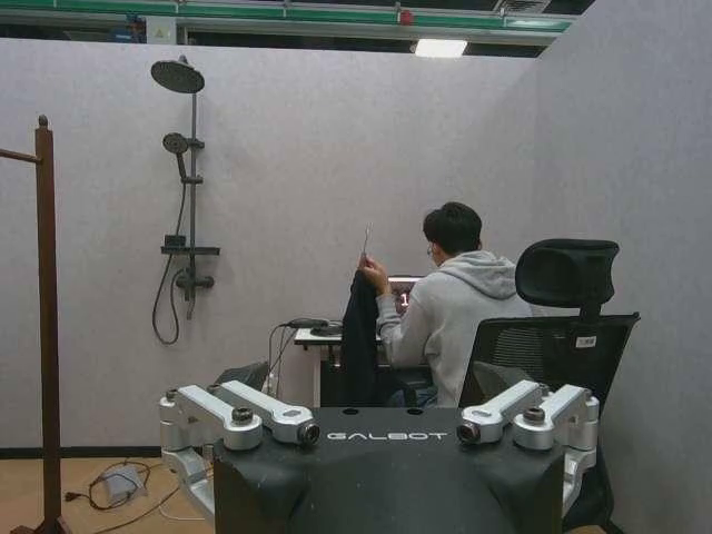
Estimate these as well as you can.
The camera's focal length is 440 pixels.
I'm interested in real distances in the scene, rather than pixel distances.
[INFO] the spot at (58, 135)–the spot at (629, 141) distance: 2.58 metres
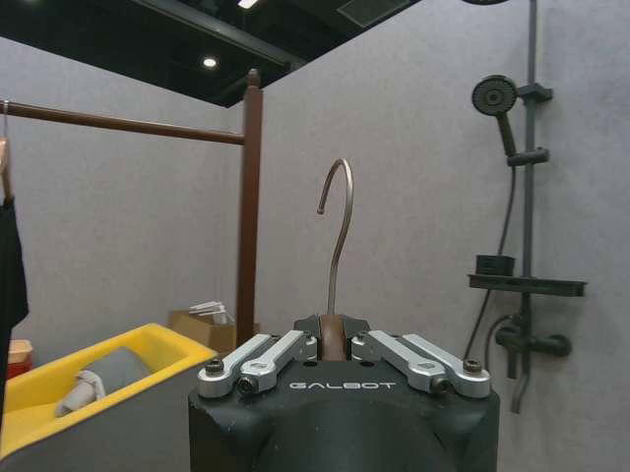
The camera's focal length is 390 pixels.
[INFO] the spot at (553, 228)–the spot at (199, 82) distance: 5.52 metres
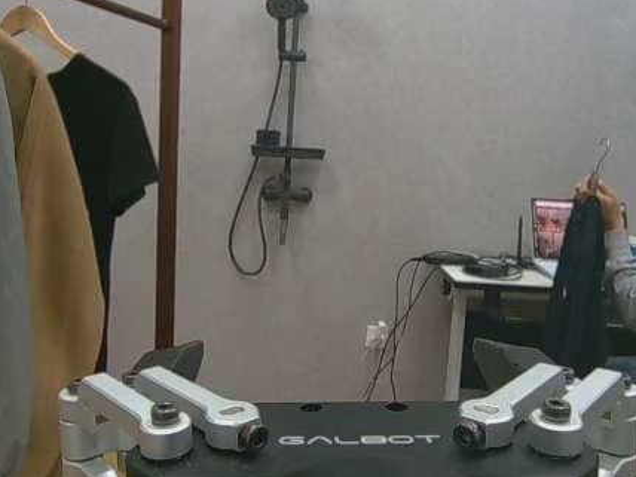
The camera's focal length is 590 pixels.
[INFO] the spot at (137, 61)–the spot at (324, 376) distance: 1.43 metres
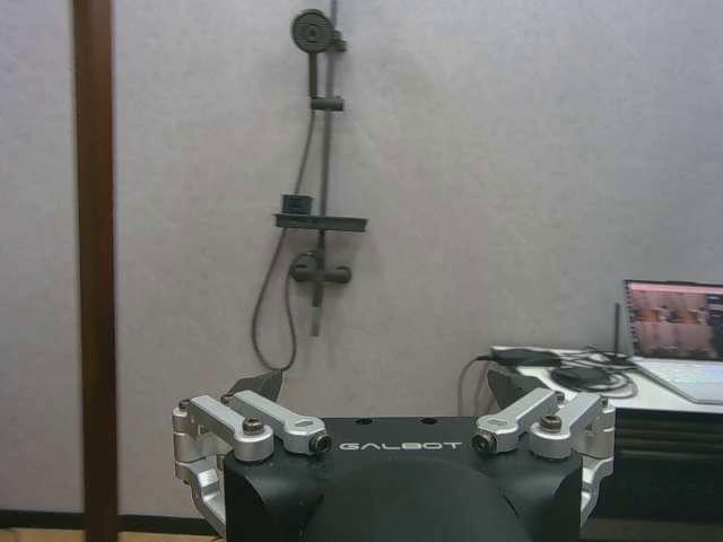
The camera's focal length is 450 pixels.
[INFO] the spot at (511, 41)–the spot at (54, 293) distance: 1.65 metres
